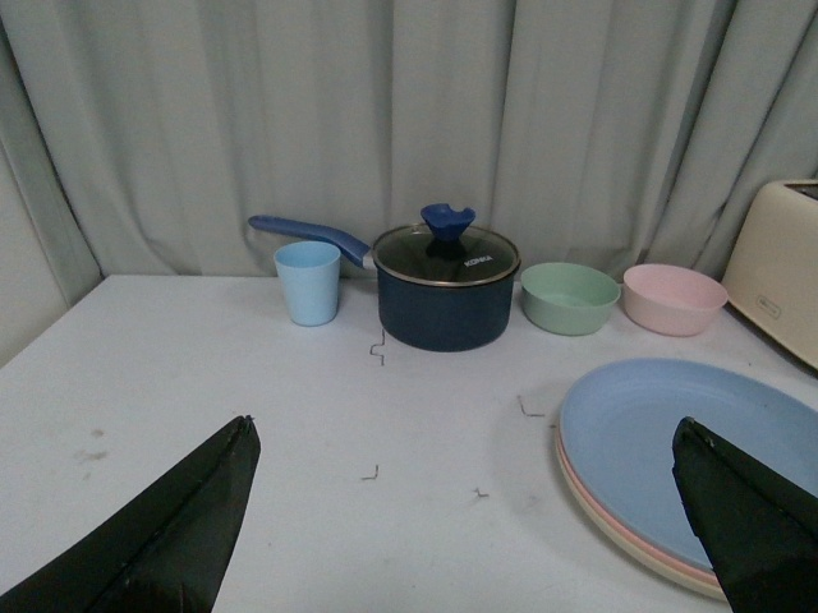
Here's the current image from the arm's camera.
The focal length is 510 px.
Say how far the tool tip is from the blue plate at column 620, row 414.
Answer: 412 mm
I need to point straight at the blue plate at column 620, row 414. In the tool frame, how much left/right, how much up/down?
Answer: right 185 mm and down 242 mm
